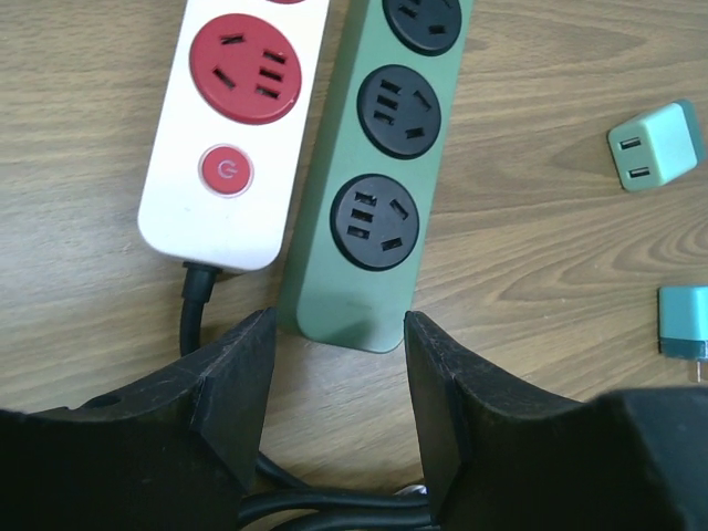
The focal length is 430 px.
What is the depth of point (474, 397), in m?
0.073
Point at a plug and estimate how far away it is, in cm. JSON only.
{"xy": [657, 146], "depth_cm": 23.9}
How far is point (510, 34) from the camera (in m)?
0.229
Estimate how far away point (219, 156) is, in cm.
13.8
